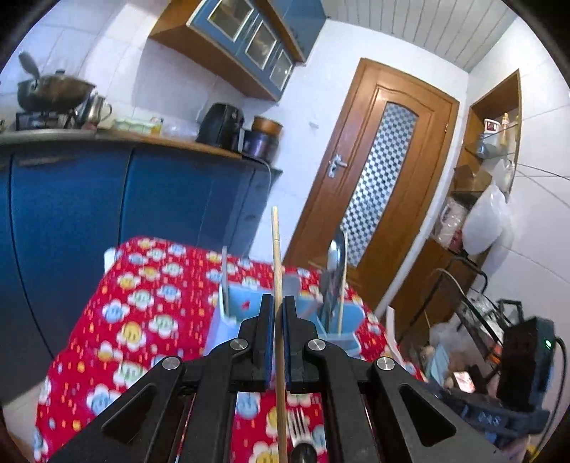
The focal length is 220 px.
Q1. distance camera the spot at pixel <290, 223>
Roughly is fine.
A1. Roughly 1.70 meters

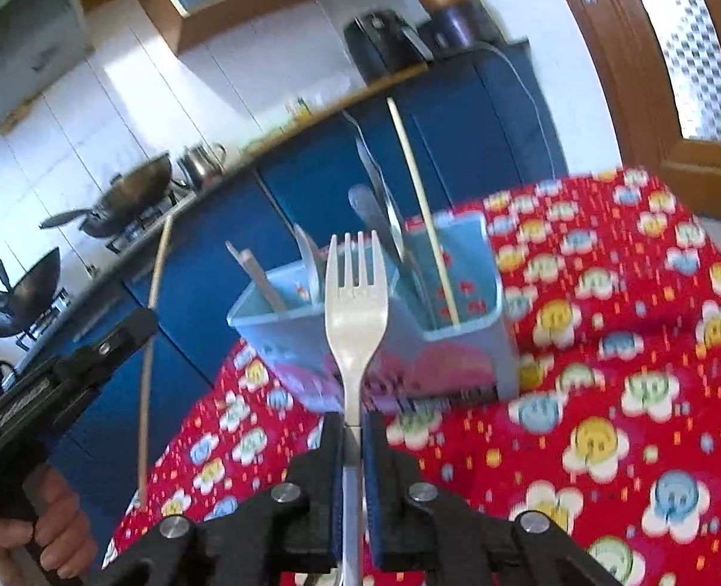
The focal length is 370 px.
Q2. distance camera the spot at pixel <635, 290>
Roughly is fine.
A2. Roughly 0.22 meters

